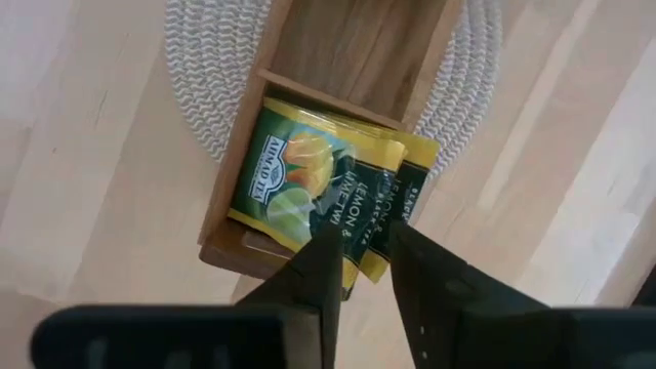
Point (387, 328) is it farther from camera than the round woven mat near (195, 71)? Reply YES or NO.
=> YES
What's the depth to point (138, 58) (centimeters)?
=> About 18.7 centimeters from the camera.
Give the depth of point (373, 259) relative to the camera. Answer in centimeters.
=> 14.6 centimeters or so.
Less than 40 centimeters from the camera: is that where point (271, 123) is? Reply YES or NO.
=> YES
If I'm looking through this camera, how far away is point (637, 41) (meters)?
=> It's about 0.218 meters away.
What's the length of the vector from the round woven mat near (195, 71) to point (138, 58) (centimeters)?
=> My estimate is 3.3 centimeters.
